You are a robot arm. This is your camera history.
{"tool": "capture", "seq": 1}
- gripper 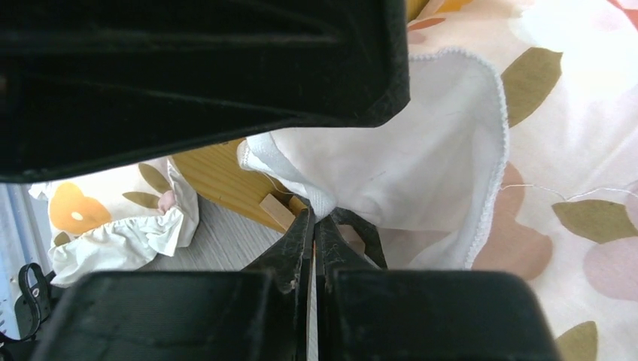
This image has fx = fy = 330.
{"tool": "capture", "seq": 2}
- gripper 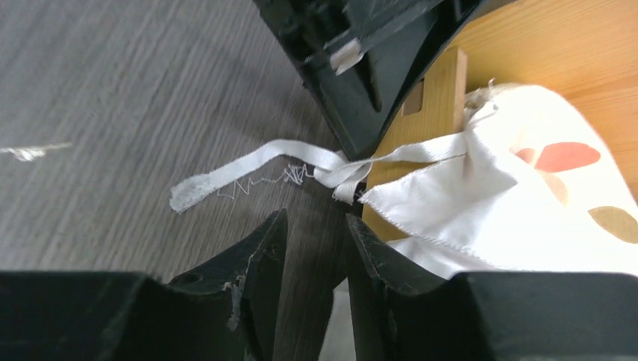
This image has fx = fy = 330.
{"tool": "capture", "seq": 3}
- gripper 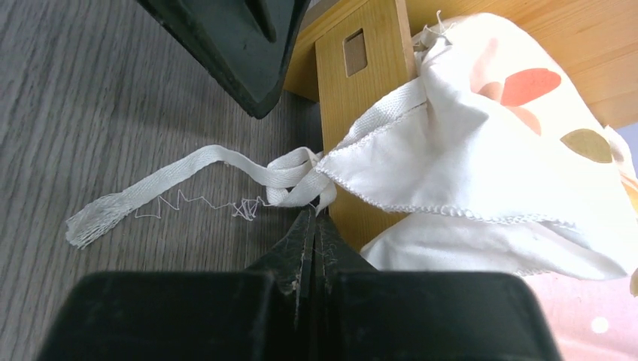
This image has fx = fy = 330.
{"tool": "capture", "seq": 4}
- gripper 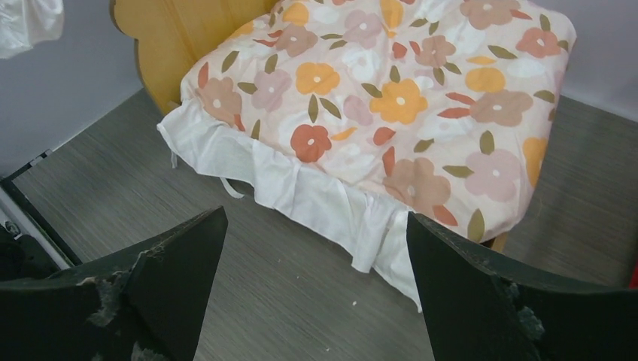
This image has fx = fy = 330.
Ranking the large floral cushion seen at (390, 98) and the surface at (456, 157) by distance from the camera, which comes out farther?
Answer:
I think the large floral cushion seen at (390, 98).
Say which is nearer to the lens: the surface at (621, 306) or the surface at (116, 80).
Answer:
Pretty sure it's the surface at (621, 306).
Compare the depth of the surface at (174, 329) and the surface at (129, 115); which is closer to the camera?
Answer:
The surface at (174, 329) sits closer.
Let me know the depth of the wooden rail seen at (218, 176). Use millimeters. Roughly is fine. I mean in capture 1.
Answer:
About 152 millimeters.
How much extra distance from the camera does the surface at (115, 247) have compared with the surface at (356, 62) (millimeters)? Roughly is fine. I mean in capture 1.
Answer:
The surface at (115, 247) is farther by 232 millimeters.
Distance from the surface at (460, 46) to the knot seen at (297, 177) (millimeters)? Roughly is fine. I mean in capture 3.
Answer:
approx 87 millimeters
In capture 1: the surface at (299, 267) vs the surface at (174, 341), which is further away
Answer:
The farther one is the surface at (299, 267).
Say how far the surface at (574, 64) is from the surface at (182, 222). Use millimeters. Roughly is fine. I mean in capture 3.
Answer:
Just about 268 millimeters.
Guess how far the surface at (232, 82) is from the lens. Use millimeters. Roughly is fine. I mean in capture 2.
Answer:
The camera is 191 millimeters from the surface at (232, 82).
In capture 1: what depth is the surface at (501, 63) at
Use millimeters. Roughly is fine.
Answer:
The depth is 120 millimeters.
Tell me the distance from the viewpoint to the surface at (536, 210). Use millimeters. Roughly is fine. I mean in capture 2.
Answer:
About 112 millimeters from the camera.
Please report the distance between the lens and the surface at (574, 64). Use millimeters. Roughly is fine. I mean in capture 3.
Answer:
About 221 millimeters.
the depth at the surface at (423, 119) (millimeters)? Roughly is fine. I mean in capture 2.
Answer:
Somewhere near 173 millimeters.
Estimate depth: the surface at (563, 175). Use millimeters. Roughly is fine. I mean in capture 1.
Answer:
Close to 111 millimeters.
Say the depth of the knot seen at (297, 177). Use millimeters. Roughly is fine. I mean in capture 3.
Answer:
The knot seen at (297, 177) sits about 143 millimeters away.
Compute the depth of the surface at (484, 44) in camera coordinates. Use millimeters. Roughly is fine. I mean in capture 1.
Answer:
It's roughly 124 millimeters from the lens.
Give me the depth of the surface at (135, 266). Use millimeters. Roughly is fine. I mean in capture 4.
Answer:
It's roughly 81 millimeters from the lens.
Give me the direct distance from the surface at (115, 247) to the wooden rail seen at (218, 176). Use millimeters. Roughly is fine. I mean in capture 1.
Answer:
It's about 207 millimeters.
